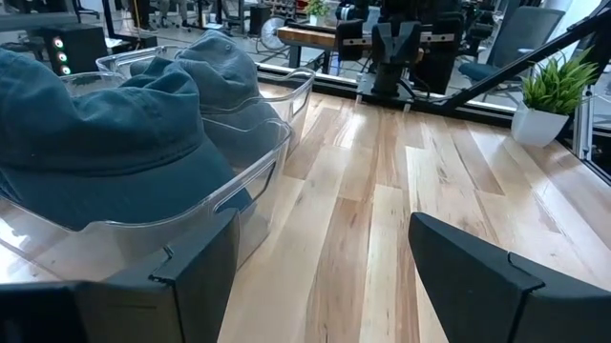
Question: hmm, the hat seen at (x=111, y=157)... left of my hand or right?
Answer: left

Question: From this vantage point, how far off is the hat seen at (x=111, y=157)? Use millimeters.
Answer: 203mm

